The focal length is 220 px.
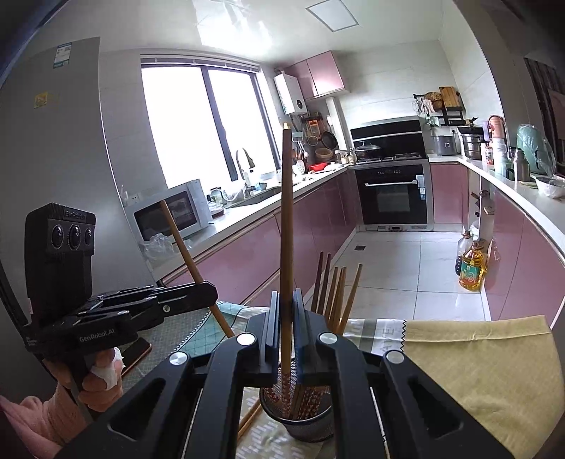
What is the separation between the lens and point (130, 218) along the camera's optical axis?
0.750m

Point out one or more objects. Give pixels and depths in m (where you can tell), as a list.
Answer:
- loose chopstick (247,422): 0.228 m
- black mesh holder (305,418)
- phone (136,351): 0.394 m
- yellow cloth (487,364)

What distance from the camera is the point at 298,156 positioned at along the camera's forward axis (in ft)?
7.418

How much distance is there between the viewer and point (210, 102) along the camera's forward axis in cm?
155.3

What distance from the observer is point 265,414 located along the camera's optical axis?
0.242 m

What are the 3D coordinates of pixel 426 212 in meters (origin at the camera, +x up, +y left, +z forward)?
(0.338, -1.488, 1.886)

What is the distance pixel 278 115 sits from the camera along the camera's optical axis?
2.118 metres

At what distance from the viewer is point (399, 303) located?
1.270 metres

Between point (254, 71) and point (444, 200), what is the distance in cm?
246.1

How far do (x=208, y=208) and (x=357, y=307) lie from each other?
1128 millimetres

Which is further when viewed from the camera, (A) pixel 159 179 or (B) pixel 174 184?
(B) pixel 174 184

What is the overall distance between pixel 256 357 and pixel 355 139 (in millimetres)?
2778

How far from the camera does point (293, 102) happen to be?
82.78 inches

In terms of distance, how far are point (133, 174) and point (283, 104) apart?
73.54 inches

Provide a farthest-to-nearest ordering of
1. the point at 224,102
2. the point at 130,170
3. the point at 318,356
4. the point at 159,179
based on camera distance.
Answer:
1. the point at 224,102
2. the point at 159,179
3. the point at 130,170
4. the point at 318,356

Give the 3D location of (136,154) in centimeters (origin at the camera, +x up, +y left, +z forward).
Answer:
(55.1, 90.3, 102.3)

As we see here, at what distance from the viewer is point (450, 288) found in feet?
3.868
